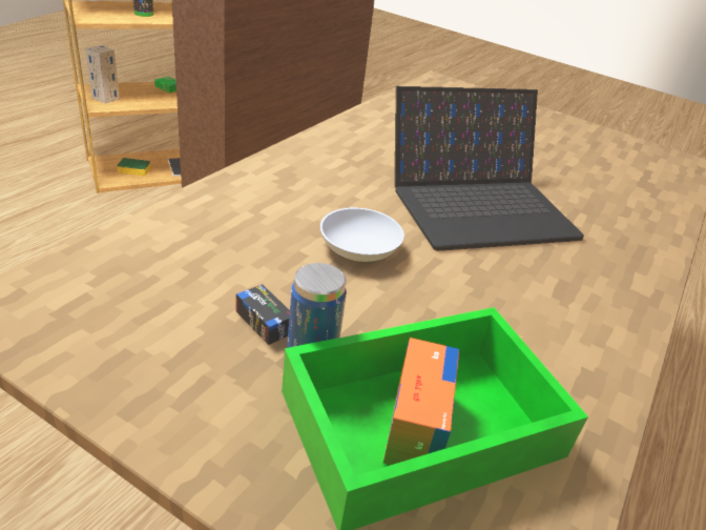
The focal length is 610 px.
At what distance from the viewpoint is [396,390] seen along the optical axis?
783 mm

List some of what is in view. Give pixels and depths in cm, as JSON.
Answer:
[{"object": "laptop", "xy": [473, 168], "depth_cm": 125.5}, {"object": "jar", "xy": [316, 304], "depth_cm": 71.7}, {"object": "box", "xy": [263, 313], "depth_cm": 82.7}]

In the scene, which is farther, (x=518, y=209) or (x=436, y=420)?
(x=518, y=209)

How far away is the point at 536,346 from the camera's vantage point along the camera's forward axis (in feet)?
2.916

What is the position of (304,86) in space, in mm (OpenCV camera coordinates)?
(-164, -600, 2049)

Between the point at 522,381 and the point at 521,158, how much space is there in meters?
0.652

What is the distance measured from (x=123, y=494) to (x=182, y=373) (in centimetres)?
81.8

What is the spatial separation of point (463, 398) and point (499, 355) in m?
0.078

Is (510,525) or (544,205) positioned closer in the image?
(510,525)

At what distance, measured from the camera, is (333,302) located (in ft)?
2.372

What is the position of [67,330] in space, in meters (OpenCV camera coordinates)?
(-0.373, 0.086, 0.807)

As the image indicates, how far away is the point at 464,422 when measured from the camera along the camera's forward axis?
0.753 meters

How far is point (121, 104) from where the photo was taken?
234.3cm

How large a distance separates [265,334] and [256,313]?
0.101ft

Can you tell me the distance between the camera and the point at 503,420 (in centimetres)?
76.3

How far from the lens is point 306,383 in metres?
0.679

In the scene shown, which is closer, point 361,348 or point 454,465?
point 454,465

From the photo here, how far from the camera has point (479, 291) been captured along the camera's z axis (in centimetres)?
98.2
